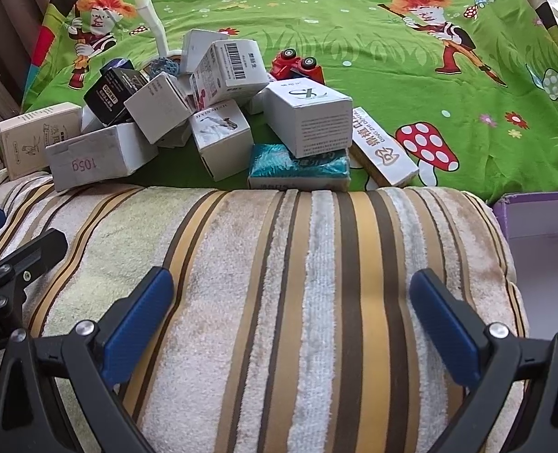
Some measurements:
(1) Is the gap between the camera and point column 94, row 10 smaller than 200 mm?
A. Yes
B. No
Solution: B
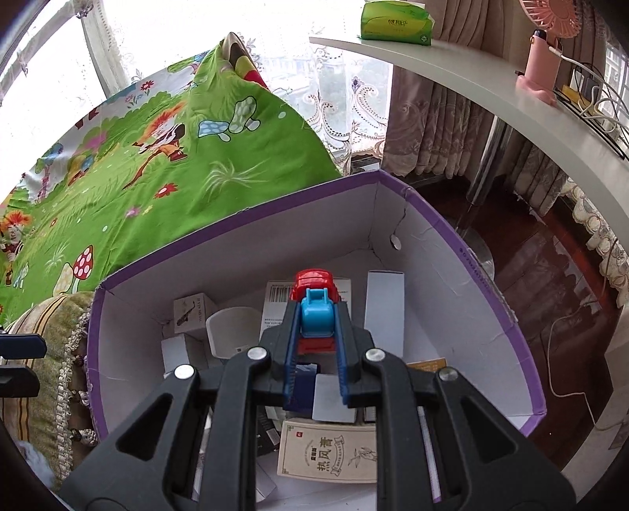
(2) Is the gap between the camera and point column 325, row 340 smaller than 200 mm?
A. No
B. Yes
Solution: B
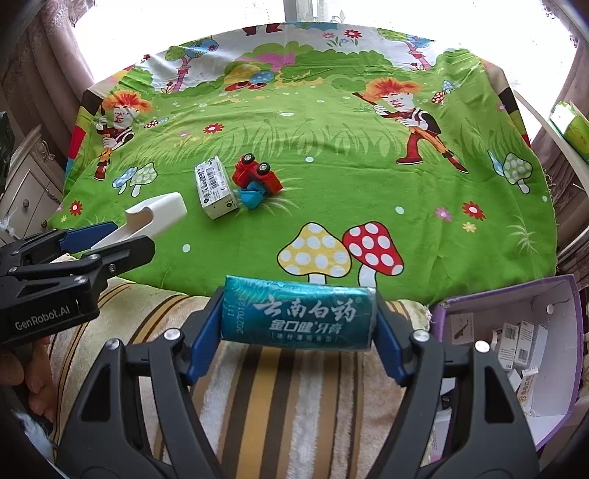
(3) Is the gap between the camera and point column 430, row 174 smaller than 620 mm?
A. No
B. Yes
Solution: B
